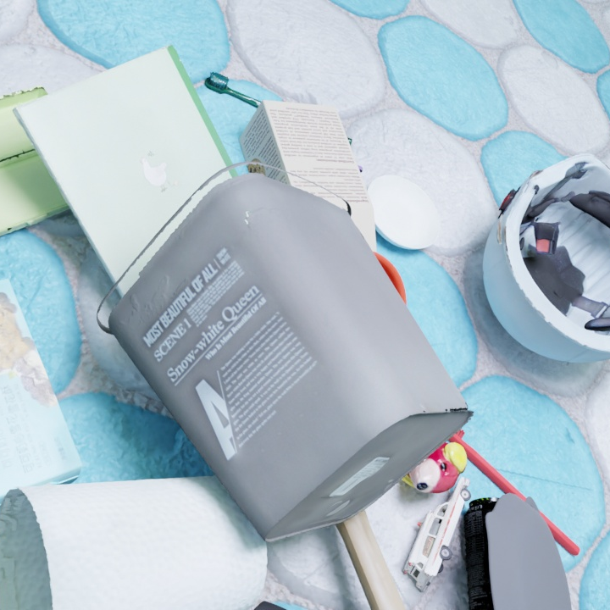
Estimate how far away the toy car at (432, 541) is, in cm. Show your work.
Opposite edges: (464, 477), (416, 587)
True size ≈ 11.7 cm
Size in pixels = √((464 − 416)² + (587 − 477)²) = 120 px
Focal length ≈ 780 px
Depth = focal length × true size ÷ size in pixels = 780 × 11.7 ÷ 120 = 76.0 cm
